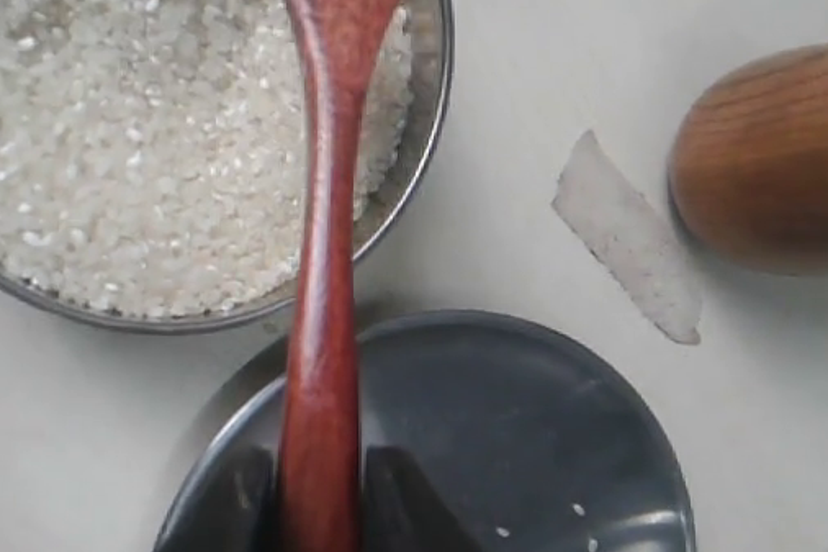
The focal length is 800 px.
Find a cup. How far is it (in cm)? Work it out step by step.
Position in the image: (768, 153)
Edge pixels: (759, 59), (759, 269)
Apparent span = 269 - 59 = 210 px
Actual span ≈ 6.9 cm
Distance from the camera = focal length · actual span / apparent span = 800 · 6.9 / 210 = 26.3 cm
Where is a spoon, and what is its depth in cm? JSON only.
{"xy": [326, 177], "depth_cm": 11.9}
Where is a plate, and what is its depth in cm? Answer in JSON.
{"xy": [506, 425], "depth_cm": 28.4}
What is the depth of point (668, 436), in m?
0.310
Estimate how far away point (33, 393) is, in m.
0.239
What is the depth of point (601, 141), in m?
0.292
